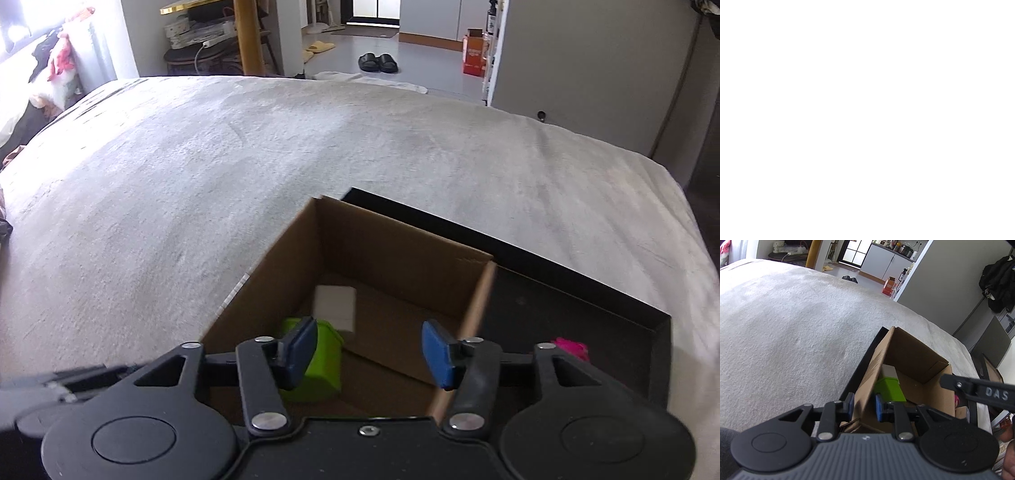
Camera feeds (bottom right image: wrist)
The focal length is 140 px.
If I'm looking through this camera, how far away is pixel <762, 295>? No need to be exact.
0.33 m
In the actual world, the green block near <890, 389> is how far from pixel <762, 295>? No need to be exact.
0.50 m
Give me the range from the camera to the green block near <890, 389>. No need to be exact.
0.21 m
